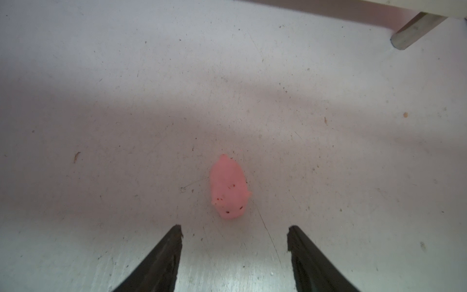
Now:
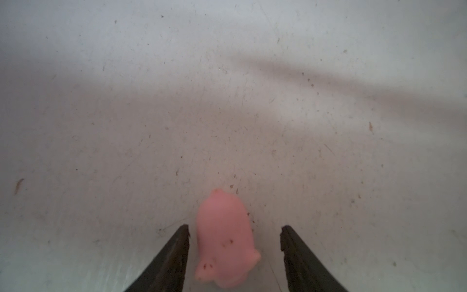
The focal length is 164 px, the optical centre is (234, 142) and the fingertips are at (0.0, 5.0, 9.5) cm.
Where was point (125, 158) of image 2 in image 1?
[155, 139]
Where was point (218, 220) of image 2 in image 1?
[225, 173]
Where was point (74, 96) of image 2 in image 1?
[116, 94]
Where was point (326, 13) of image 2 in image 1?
[295, 42]
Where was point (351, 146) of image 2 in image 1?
[312, 133]
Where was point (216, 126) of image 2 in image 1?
[220, 117]
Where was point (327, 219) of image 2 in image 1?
[296, 181]
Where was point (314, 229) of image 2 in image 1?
[287, 187]
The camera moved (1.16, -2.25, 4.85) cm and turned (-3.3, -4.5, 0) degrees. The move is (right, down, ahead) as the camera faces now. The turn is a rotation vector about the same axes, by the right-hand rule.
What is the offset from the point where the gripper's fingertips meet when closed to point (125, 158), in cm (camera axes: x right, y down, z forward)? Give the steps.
In image 1: (155, 139)
Lens distortion: small
Corrected for the turn = (155, 139) rotated by (3.3, 4.5, 0) degrees = (170, 130)
Parallax in x = 170 − 125 = 45 px
Pixels from centre = 170 − 234 = -64 px
Depth = (focal length × move right − pixels from centre × move ahead) / parallax = (164 × 1.16 − (-64) × 4.85) / 45 = (190.24 − (-310.4)) / 45 = 500.64 / 45 = 11.1 cm
Right of the camera = (x − centre x) × depth / focal length = (125 − 234) × 11.1 / 164 = -7.4 cm
Down from the camera = (y − centre y) × depth / focal length = (158 − 142) × 11.1 / 164 = 1.1 cm
From the fingertips = (right, down, depth) − fingertips = (-7.4, 1.1, 11.1) − (0.0, 5.0, 9.5) = (-7.4, -3.9, 1.6) cm
Between the fingers? no
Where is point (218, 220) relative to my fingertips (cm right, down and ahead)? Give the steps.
In image 1: (225, 173)
Lens distortion: small
Corrected for the turn = (225, 173) rotated by (3.3, 4.5, 0) degrees = (238, 163)
Parallax in y = 163 − 220 = -57 px
Pixels from centre = 163 − 142 = 21 px
Depth = (focal length × move down − pixels from centre × move ahead) / parallax = (164 × (-2.25) − 21 × 4.85) / (-57) = (-369 − 101.85) / (-57) = -470.85 / (-57) = 8.3 cm
Right of the camera ≈ -0.8 cm
Down from the camera ≈ 3.7 cm
From the fingertips = (right, down, depth) − fingertips = (-0.8, 3.7, 8.3) − (0.0, 5.0, 9.5) = (-0.8, -1.3, -1.2) cm
Between the fingers? maybe
